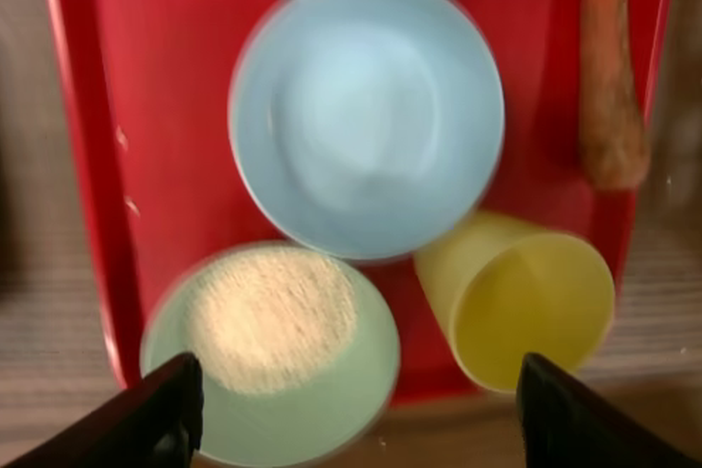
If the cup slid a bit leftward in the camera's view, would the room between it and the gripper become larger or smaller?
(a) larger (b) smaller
b
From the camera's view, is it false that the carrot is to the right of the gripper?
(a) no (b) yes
a
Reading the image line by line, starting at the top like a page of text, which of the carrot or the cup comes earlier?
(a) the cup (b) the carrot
b
